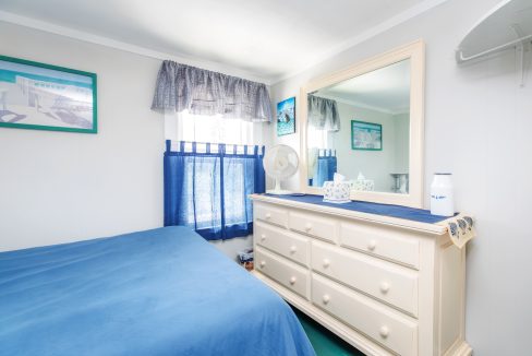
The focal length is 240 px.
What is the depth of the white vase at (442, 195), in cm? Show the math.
Edges: (442, 172), (442, 216)
Physical size ≈ 25.1 cm
Size in pixels = 216 − 172 = 44 px
Depth = focal length × physical size / size in pixels = 240 × 25.1 / 44 = 136.9 cm
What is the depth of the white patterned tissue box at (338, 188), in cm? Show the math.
Edges: (336, 172), (336, 203)
Physical size ≈ 24.8 cm
Size in pixels = 203 − 172 = 31 px
Depth = focal length × physical size / size in pixels = 240 × 24.8 / 31 = 192.0 cm
